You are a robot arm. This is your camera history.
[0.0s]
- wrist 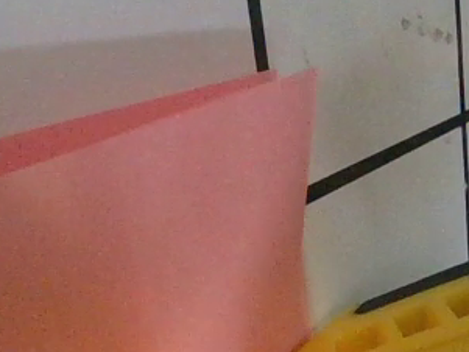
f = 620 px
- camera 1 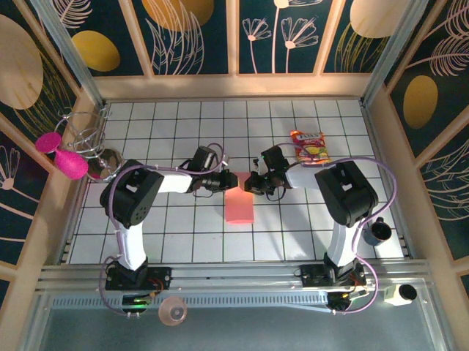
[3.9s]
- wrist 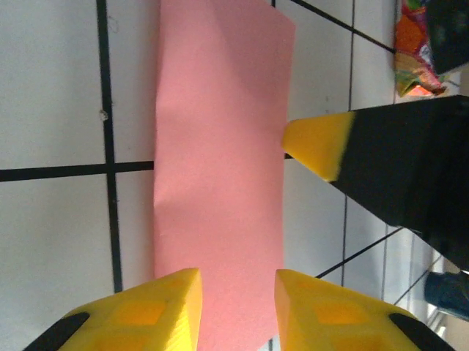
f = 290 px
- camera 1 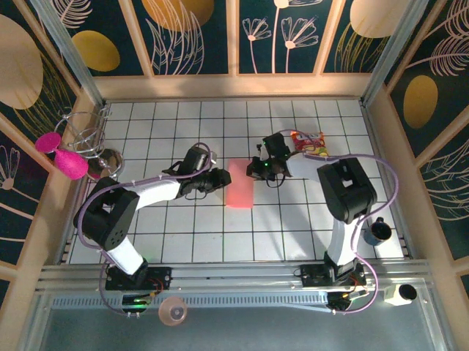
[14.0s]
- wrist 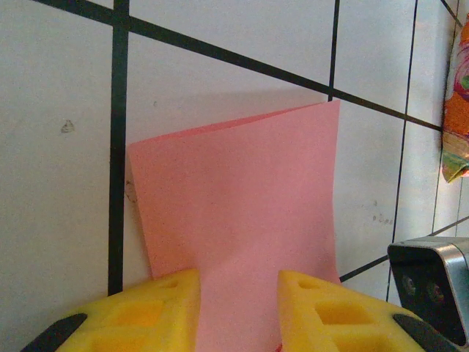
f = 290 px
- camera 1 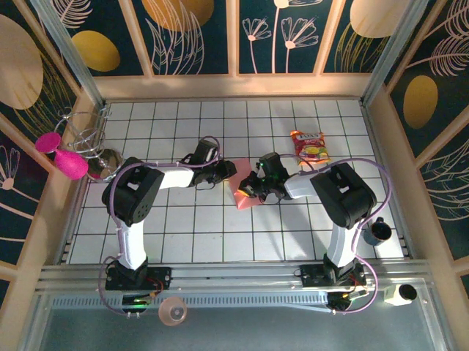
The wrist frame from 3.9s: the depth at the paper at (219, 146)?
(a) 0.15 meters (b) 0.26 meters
(a) 0.15 meters

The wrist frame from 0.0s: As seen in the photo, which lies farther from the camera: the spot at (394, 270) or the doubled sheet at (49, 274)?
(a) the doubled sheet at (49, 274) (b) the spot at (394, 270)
(b) the spot at (394, 270)

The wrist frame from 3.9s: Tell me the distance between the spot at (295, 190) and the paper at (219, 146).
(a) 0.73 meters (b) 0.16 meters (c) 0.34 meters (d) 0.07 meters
(d) 0.07 meters

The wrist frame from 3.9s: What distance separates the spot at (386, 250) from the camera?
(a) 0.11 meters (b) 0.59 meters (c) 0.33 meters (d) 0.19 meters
(c) 0.33 meters

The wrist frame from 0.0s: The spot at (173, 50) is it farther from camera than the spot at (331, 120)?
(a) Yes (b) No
(b) No

